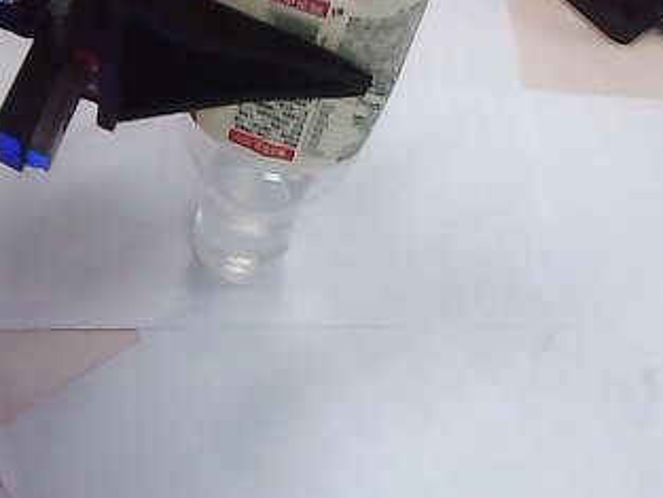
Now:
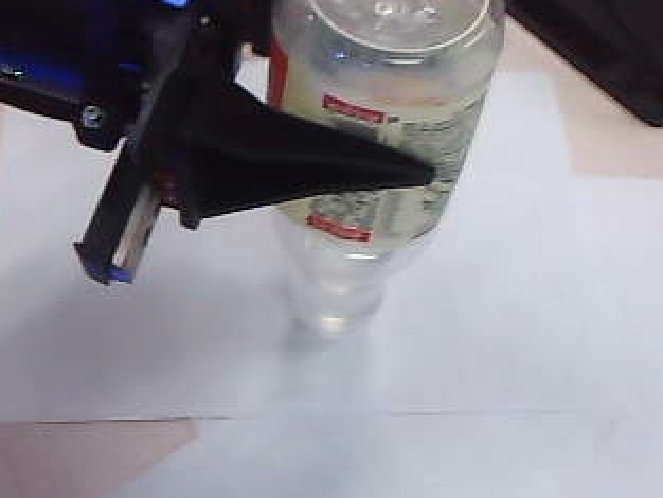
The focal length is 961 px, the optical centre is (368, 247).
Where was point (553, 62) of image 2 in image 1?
out of view
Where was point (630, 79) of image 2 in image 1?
out of view
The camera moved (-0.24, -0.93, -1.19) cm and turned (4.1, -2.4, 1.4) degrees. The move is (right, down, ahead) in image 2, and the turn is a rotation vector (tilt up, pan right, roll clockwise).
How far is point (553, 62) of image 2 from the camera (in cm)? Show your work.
Match in image 1: out of view, so can't triangulate
Depth ≈ 56.8 cm
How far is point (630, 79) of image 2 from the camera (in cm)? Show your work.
Match in image 1: out of view, so can't triangulate
Depth ≈ 56.1 cm
